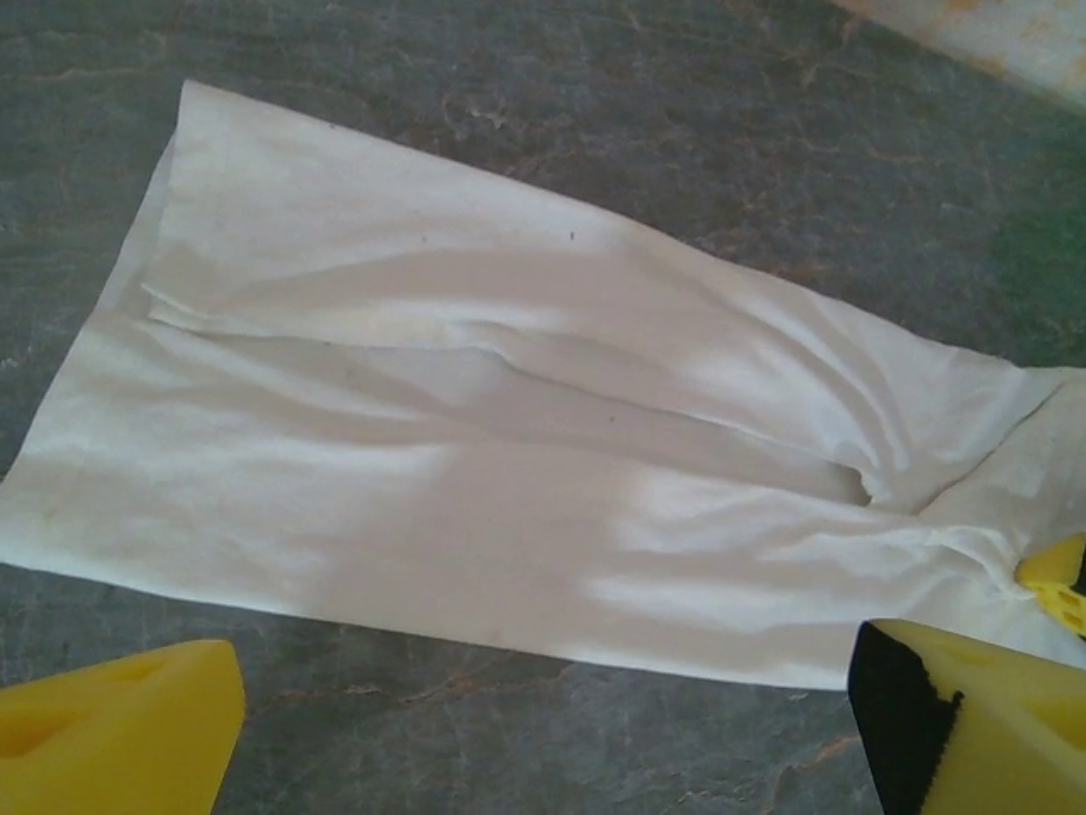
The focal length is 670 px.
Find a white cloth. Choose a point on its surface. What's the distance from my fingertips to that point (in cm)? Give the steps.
Where the fingertips would meet: pixel (543, 656), depth ≈ 9.4 cm
White cloth: pixel (382, 386), depth ≈ 31.8 cm
Ahead = object depth - fingertip depth = 31.8 - 9.4 = 22.4 cm
Right of the fingertips ≈ -7.4 cm
Down from the fingertips ≈ -4.6 cm
Straight-line distance = √(ahead² + right² + down²) = √(22.4² + (-7.4)² + (-4.6)²) = 24.0 cm
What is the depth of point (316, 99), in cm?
35.1
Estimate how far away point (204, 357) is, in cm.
29.6
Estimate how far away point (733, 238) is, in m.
0.412
